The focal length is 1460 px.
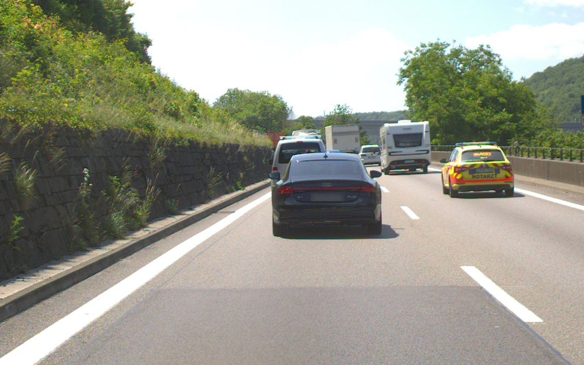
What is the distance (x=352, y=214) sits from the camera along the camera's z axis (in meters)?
23.8

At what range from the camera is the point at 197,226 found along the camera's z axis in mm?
28568

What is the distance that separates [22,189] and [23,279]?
172 cm

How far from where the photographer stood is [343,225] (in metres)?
24.1

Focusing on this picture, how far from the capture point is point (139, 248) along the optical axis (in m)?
20.9

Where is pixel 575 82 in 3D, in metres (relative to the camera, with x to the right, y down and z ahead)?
(8.45, -2.96, 43.54)

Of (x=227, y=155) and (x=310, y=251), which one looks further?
(x=227, y=155)

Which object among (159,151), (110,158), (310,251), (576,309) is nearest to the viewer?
(576,309)

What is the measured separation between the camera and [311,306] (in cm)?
1431

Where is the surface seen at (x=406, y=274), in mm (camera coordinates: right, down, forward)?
(1399, 1105, 17805)

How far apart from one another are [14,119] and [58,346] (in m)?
6.73

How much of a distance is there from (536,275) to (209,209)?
16.6m

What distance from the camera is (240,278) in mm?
17319

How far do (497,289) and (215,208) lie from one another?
18.4m

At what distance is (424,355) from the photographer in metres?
10.8

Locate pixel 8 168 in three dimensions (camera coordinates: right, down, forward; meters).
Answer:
(-3.11, -0.15, 16.07)

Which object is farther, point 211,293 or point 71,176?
point 71,176

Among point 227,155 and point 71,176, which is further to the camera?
point 227,155

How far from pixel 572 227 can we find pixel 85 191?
10.1 m

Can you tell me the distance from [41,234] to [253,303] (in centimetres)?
389

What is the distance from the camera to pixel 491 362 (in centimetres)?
1047

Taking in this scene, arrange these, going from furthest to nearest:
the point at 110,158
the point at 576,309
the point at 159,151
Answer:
1. the point at 159,151
2. the point at 110,158
3. the point at 576,309

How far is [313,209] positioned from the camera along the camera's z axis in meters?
23.7
